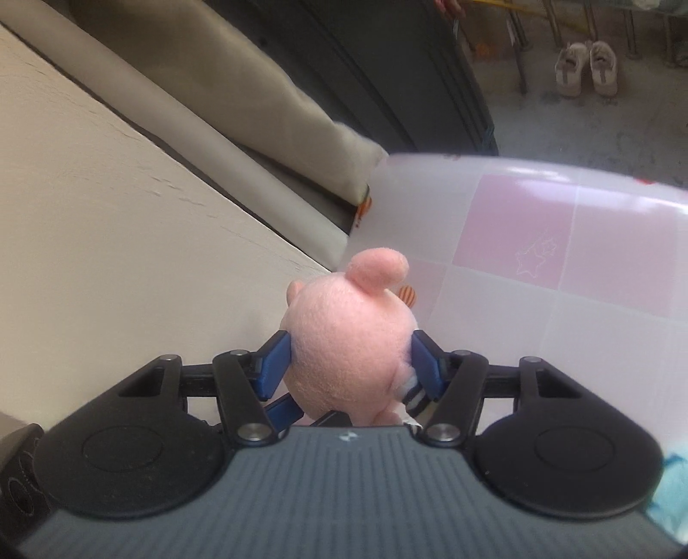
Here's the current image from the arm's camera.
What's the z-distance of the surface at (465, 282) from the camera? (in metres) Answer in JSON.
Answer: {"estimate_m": 0.226}
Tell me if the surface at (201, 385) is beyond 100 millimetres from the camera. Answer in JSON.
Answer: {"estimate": false}
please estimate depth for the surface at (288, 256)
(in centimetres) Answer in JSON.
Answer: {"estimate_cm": 34.9}
